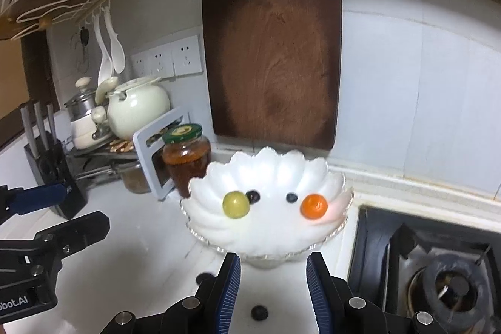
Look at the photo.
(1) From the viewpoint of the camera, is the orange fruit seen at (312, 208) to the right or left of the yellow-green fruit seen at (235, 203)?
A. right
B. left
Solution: A
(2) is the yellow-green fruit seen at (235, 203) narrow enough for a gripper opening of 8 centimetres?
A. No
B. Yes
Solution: B
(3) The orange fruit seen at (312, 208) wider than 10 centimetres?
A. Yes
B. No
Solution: B
